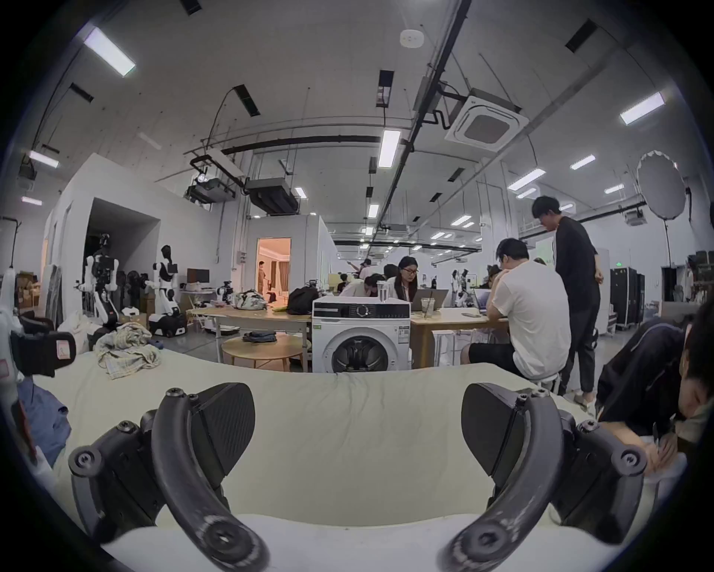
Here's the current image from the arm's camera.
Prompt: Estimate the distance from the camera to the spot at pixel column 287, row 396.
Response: Its depth is about 0.60 m.

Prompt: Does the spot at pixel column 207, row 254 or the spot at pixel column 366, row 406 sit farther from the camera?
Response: The spot at pixel column 207, row 254 is more distant.

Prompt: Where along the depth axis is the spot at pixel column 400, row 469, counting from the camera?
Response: Estimated at 0.31 m.

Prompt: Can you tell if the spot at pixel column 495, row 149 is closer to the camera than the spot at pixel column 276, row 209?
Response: Yep

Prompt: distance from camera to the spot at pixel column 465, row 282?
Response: Estimated at 5.88 m.

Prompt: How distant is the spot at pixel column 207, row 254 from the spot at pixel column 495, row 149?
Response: ~7.13 m

